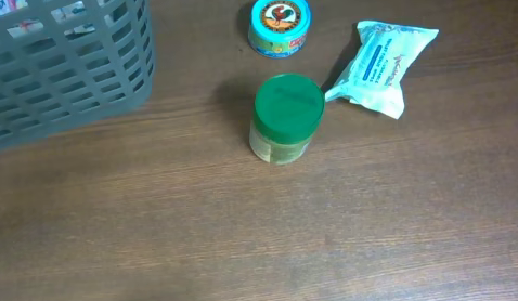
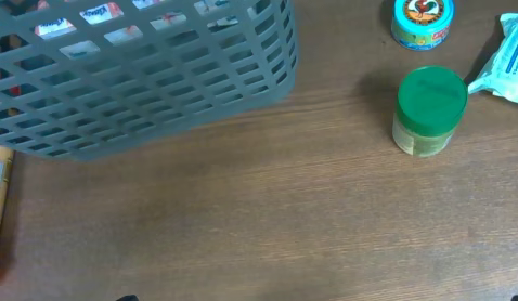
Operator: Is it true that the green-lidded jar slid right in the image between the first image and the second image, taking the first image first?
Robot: Yes.
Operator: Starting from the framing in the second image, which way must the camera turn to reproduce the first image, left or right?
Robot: Right.
